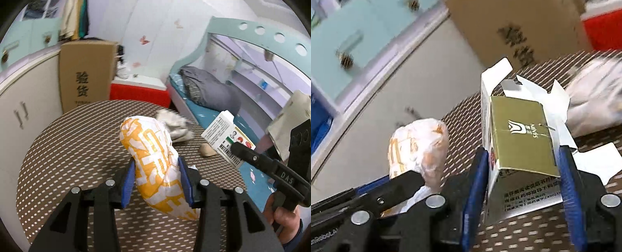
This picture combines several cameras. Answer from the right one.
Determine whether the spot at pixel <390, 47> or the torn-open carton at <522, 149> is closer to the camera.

That would be the torn-open carton at <522, 149>.

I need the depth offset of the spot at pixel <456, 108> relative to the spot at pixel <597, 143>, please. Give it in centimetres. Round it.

The spot at pixel <456, 108> is 24 centimetres farther back.

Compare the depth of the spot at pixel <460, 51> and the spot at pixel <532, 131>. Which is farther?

The spot at pixel <460, 51> is farther.

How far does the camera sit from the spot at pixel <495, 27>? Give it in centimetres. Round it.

Roughly 101 centimetres from the viewpoint.

